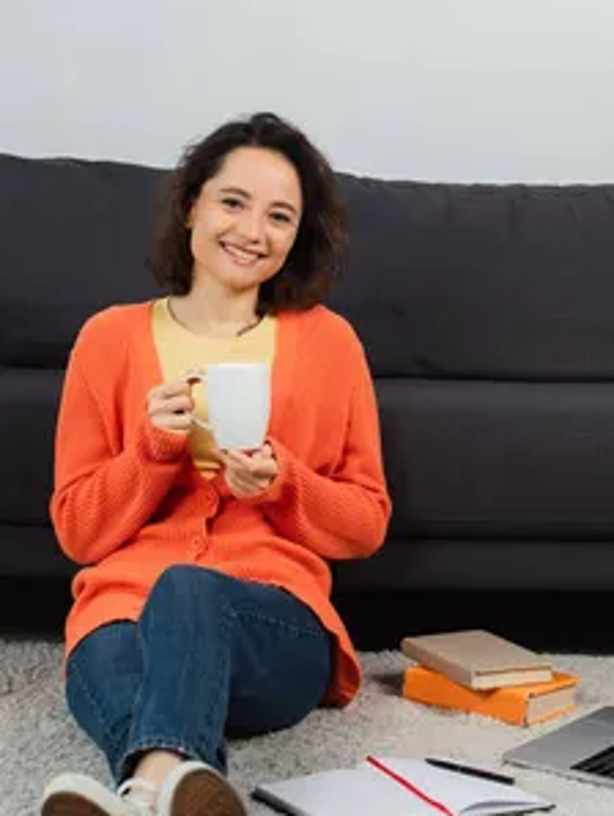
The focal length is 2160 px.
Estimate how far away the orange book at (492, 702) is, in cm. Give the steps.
Edges: (401, 692), (576, 701)
True size ≈ 24.4 cm
Size in the image = √((576 - 401)² + (701 - 692)²) = 175 px
Distance from the camera = focal length × true size / size in the image = 2160 × 24.4 / 175 = 301.2 cm
